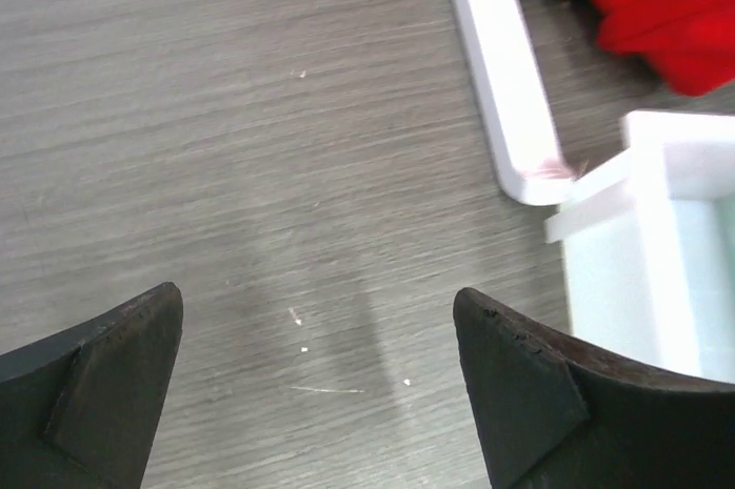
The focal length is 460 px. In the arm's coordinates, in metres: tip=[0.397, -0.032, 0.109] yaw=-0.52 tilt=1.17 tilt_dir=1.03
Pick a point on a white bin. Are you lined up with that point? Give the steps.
White bin: at (654, 305)
Where the gripper would land, going straight down: (310, 325)
Gap right in the image: about 0.133 m
Gap up in the image: about 0.000 m
Image right, in the arm's axes = (cos(yaw), sin(yaw)) = (cos(-0.52), sin(-0.52)) = (0.868, -0.497)
Image up, in the arm's axes = (-sin(yaw), cos(yaw)) = (0.497, 0.868)
Move = gap right * image right + gap up * image up = 0.133 * (0.868, -0.497) + 0.000 * (0.497, 0.868) = (0.115, -0.066) m
Goal = tip + move = (0.397, -0.032) + (0.115, -0.066) = (0.512, -0.098) m
Length of the move = sqrt(0.115^2 + (-0.066)^2) = 0.133 m
Lined up (within 0.02 m)? 0.133 >= 0.02, so no
